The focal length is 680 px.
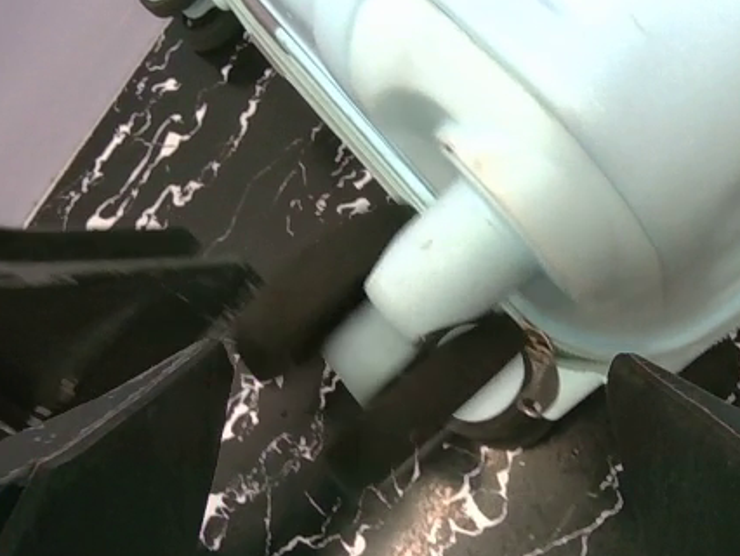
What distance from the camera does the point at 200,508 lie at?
0.136m

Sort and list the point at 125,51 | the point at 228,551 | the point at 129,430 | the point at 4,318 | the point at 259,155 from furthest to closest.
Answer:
the point at 125,51 → the point at 259,155 → the point at 228,551 → the point at 4,318 → the point at 129,430

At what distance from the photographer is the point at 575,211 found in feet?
0.386

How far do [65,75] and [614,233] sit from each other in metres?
0.526

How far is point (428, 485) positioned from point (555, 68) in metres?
0.266

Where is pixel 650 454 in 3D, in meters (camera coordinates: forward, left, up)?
(0.118, -0.050, -0.032)

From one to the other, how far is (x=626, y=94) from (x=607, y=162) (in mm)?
12

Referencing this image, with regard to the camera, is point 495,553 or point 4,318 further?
point 495,553

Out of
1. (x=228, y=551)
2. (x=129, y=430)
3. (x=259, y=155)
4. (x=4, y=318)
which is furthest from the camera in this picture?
(x=259, y=155)

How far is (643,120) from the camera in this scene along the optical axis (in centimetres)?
11.2

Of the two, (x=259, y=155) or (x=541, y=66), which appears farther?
(x=259, y=155)

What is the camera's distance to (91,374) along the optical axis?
0.201 metres

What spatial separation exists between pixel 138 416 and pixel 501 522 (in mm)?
252

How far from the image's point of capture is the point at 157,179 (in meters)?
0.472

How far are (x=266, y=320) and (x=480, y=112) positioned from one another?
0.122 m

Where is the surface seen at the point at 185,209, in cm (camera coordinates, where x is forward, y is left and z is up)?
(45.5, 12.0, 4.5)

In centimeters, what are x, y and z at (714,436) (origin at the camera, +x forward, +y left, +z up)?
(9.2, -4.8, -2.2)

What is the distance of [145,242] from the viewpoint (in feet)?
0.944

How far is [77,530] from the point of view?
0.090 metres

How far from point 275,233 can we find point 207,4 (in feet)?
0.543

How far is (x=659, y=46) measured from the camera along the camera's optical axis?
0.357 feet

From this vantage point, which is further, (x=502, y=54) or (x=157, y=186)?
(x=157, y=186)

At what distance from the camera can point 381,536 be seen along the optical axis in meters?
0.342
